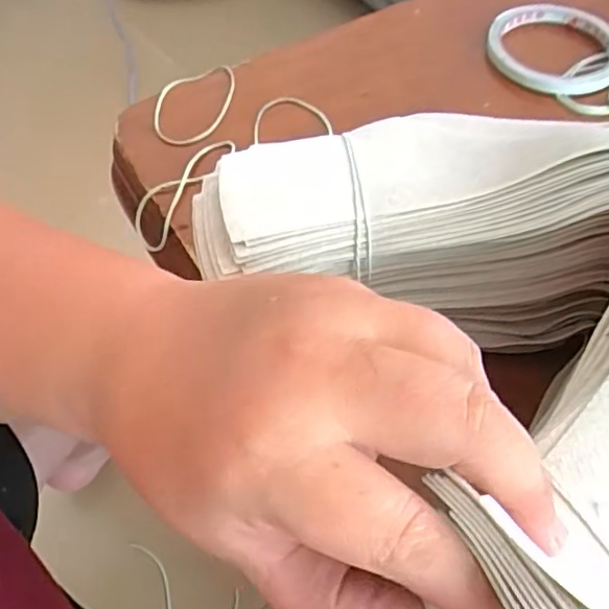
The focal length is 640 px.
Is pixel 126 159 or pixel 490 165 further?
pixel 126 159

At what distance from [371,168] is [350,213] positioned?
2.1 centimetres

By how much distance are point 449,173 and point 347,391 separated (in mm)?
126

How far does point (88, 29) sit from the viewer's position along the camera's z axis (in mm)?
1269

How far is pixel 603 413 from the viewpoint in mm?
193

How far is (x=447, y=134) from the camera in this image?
10.14 inches

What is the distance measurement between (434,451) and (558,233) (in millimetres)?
141

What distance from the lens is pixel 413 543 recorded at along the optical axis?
145 millimetres

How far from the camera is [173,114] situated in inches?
16.43

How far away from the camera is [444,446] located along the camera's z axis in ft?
0.49

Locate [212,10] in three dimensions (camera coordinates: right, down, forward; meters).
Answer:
(-0.176, -0.562, 1.224)

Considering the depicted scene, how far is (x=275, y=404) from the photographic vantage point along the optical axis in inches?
5.85

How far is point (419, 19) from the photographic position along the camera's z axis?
47.0 cm

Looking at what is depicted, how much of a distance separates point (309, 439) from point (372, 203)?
0.12 m

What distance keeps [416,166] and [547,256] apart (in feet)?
0.23

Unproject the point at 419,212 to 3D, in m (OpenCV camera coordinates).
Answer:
(0.044, -0.035, 0.243)

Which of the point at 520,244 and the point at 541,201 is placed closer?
the point at 541,201

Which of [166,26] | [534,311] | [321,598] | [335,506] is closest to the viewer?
[335,506]

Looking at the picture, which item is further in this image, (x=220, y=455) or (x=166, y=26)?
(x=166, y=26)

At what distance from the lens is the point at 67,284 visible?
8.42 inches

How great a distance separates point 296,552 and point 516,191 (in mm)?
148

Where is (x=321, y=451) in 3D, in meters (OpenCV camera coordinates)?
(0.004, 0.034, 0.145)

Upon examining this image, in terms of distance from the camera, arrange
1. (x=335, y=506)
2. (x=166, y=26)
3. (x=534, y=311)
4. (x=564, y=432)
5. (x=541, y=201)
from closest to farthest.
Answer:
(x=335, y=506) < (x=564, y=432) < (x=541, y=201) < (x=534, y=311) < (x=166, y=26)
